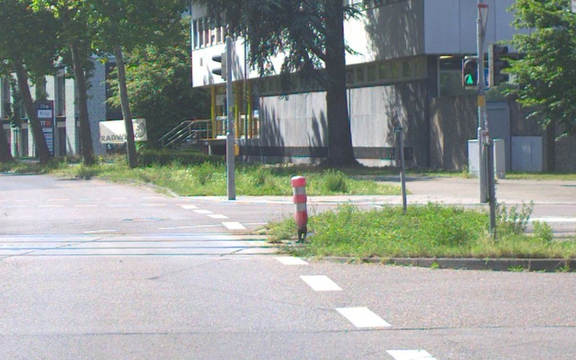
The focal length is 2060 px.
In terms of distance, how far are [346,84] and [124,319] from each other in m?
52.7

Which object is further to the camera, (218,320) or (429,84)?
(429,84)

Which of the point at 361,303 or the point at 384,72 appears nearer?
the point at 361,303

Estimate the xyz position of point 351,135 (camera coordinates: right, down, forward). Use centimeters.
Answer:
(210, -150, 6893)

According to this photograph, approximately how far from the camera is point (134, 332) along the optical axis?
14.8m

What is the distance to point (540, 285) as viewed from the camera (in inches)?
710

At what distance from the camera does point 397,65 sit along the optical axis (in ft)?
243

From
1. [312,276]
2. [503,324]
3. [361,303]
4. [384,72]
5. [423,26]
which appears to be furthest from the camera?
[384,72]

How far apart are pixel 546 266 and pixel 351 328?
16.3 feet

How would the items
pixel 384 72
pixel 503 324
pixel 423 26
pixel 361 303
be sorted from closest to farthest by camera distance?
1. pixel 503 324
2. pixel 361 303
3. pixel 423 26
4. pixel 384 72

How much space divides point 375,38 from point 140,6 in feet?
47.3

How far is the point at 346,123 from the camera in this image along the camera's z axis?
226 feet

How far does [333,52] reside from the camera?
66.3 meters

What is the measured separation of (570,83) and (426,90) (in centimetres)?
1367

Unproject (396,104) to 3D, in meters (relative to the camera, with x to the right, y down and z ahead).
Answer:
(3.91, -2.70, 74.19)

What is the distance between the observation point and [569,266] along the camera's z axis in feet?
63.8

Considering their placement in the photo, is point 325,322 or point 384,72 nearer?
point 325,322

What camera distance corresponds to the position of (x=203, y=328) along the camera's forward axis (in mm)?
15004

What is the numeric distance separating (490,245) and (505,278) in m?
1.71

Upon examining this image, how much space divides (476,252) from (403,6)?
5146 centimetres

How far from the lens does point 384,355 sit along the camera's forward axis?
524 inches

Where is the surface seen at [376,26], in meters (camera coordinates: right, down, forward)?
(3.21, -5.50, 74.07)

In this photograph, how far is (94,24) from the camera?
7181 cm
